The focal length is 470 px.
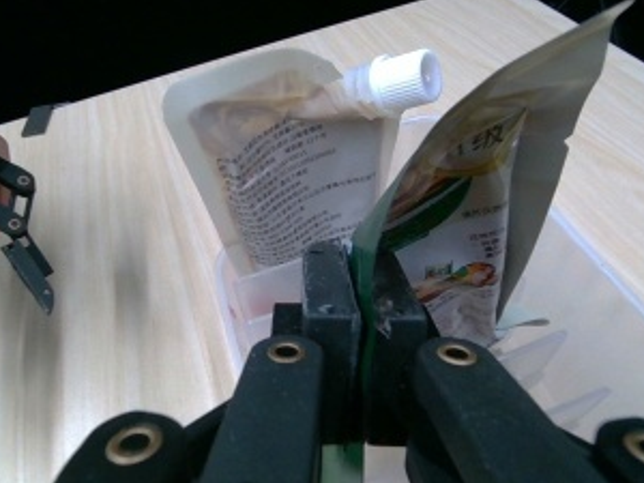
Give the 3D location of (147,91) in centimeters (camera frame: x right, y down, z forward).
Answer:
(-17.3, -14.8, 45.1)

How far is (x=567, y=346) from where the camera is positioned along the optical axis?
20.5cm

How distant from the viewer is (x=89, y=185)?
0.369 metres

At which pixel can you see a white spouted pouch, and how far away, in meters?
(295, 168), 0.181 meters

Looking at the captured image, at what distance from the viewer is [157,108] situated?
431 millimetres

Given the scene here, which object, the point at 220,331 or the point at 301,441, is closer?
the point at 301,441

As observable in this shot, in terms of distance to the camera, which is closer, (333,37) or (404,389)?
(404,389)

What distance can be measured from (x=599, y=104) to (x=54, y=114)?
48.5 centimetres

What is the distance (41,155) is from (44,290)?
0.760 feet

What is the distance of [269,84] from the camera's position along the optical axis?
0.502 feet

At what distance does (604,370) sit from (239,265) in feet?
0.528

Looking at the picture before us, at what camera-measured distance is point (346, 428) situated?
0.257 ft

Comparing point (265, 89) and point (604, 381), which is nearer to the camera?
point (265, 89)

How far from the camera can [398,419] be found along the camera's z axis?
77mm

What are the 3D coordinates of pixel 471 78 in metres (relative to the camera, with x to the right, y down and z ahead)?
(0.131, -0.144, 0.419)

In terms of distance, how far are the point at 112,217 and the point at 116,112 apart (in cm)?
14.1

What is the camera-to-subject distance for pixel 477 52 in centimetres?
44.4

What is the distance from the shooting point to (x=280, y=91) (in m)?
0.156
